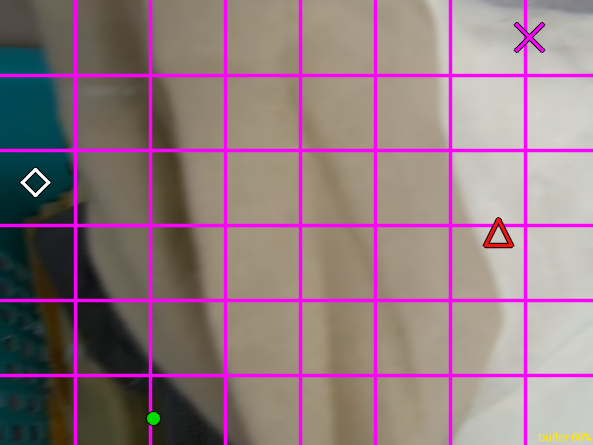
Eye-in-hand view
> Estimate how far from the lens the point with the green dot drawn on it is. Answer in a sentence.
Looking through the camera, the point with the green dot drawn on it is about 7.7 in away.
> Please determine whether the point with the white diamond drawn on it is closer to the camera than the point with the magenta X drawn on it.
no
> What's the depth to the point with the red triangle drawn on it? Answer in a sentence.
The point with the red triangle drawn on it sits 4.0 in from the camera.
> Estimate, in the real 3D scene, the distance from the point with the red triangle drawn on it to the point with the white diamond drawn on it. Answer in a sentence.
The estimated distance from the point with the white diamond drawn on it to the point with the red triangle drawn on it is 7.8 in.
